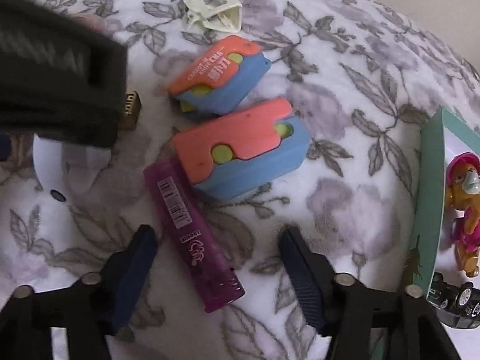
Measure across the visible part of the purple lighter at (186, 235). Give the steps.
Actual size ≈ 1.8 cm
Endpoints: (173, 242), (207, 225)
Size in the image = √((207 − 173)² + (242 − 225)²) = 38 px
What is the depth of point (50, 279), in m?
0.107
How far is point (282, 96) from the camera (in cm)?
16.5
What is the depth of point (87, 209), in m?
0.127
